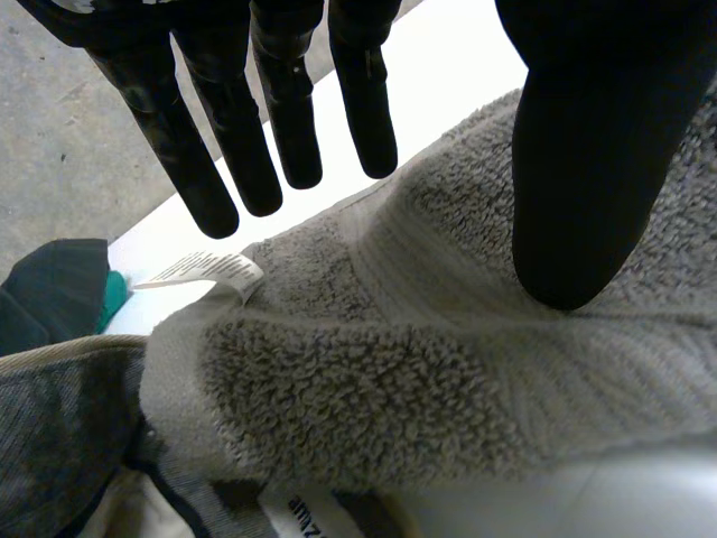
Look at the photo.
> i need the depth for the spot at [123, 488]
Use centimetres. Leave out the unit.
12.6
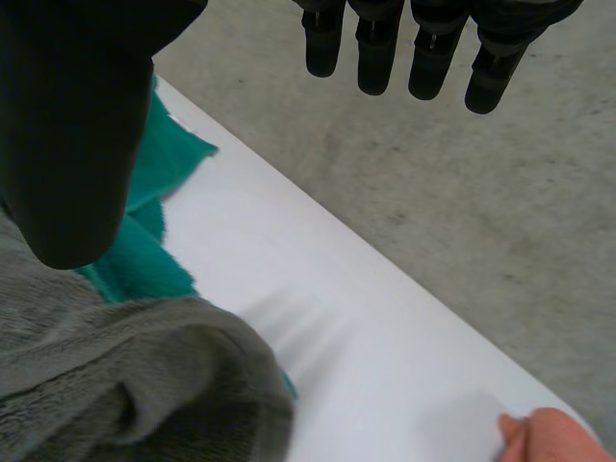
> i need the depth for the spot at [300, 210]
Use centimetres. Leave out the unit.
66.5
